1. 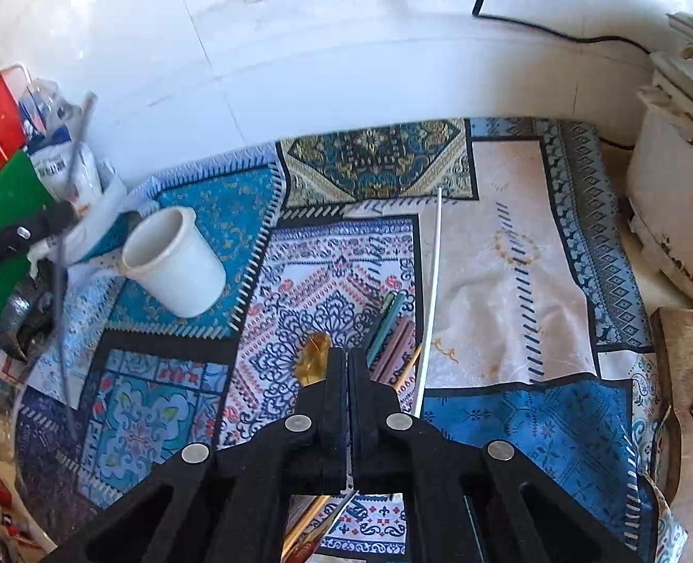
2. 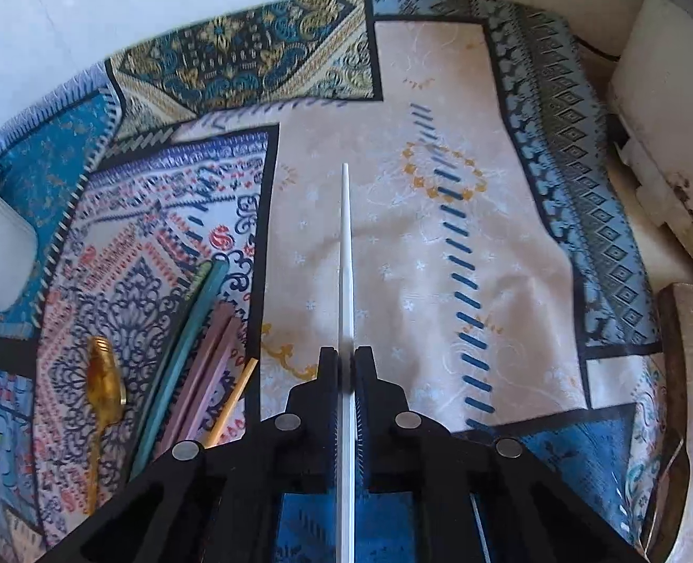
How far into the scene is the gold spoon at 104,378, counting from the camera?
It's about 12.5 cm away.

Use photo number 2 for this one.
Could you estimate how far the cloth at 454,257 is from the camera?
I'd say 16.0 cm.

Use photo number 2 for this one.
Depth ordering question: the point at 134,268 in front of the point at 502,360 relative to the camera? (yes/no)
no

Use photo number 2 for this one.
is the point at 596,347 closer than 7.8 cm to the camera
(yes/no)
no

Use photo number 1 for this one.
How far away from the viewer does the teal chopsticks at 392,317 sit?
27.6 cm or so.

